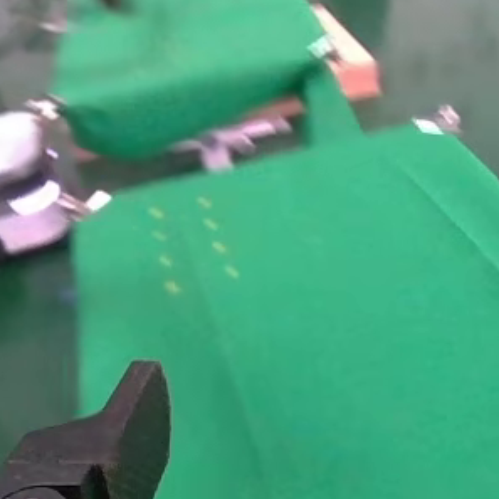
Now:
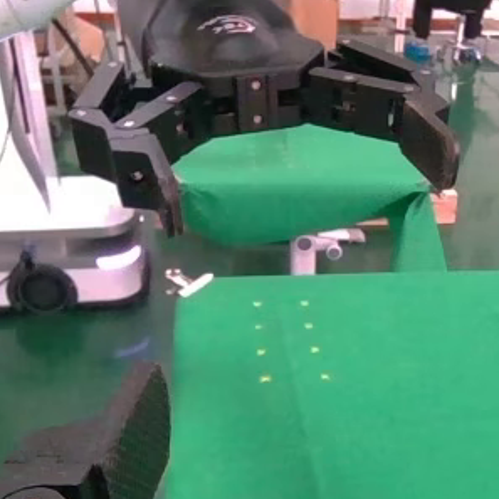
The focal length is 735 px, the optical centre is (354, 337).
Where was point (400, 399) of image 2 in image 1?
[311, 279]
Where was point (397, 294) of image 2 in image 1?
[300, 172]
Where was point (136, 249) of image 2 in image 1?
[53, 186]
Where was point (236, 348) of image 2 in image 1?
[138, 261]
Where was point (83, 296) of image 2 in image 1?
[10, 246]
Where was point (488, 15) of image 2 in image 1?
out of view
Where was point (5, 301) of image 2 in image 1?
out of view
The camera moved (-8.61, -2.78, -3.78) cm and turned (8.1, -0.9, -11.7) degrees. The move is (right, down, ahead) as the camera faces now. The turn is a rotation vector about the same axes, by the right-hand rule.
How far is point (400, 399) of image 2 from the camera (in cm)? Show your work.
Same point in image 1: (311, 279)
Lens distortion: small
With the camera's turn undone = (311, 279) rotated by (-8.1, 0.9, 11.7) degrees = (325, 376)
Disparity in x = 325 - 400 = -75 px
Pixels from centre = 325 - 354 = -29 px
Depth = (focal length * move right - pixels from centre * move ahead) / disparity = (735 * (-8.61) - (-29) * (-3.78)) / (-75) = (-6328.35 - 109.62) / (-75) = -6437.97 / (-75) = 85.8 cm
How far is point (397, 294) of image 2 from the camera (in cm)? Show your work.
Same point in image 1: (300, 172)
Lens distortion: small
With the camera's turn undone = (300, 172) rotated by (-8.1, 0.9, 11.7) degrees = (336, 272)
Disparity in x = 336 - 397 = -61 px
Pixels from centre = 336 - 354 = -18 px
Depth = (focal length * move right - pixels from centre * move ahead) / disparity = (735 * (-8.61) - (-18) * (-3.78)) / (-61) = (-6328.35 - 68.04) / (-61) = -6396.39 / (-61) = 104.9 cm
